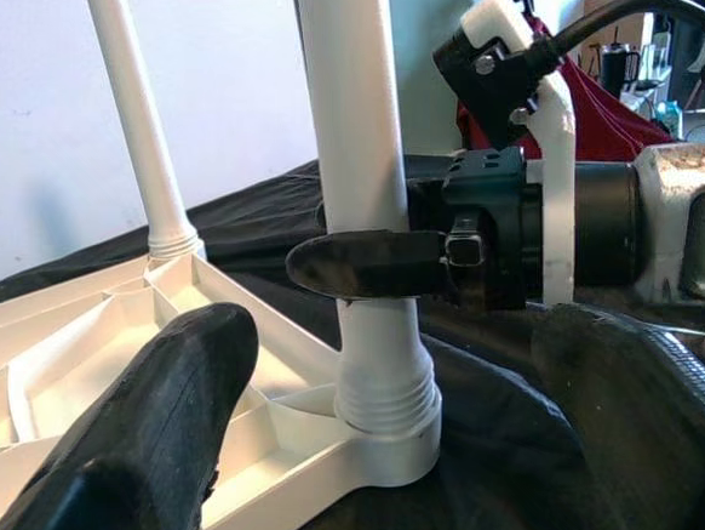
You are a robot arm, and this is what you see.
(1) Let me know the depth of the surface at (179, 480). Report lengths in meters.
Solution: 0.068 meters.
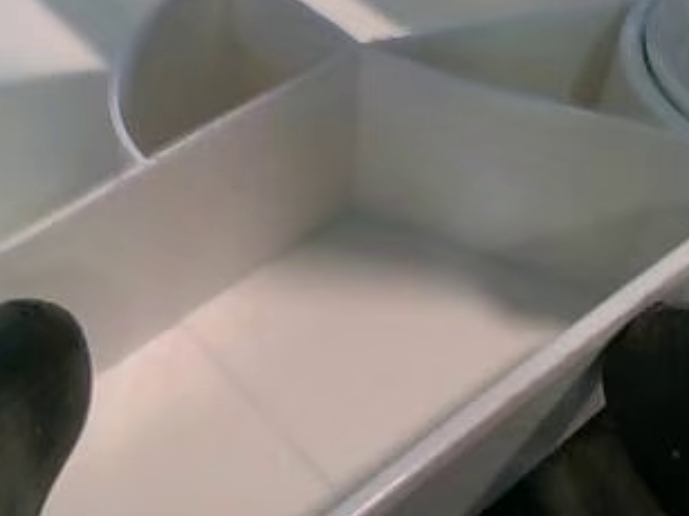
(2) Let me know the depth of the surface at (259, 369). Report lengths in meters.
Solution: 0.131 meters.
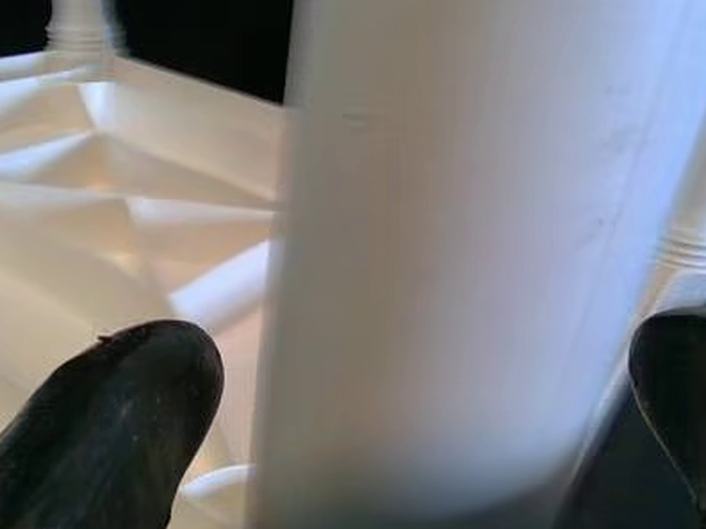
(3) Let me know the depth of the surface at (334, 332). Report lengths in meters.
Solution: 0.072 meters.
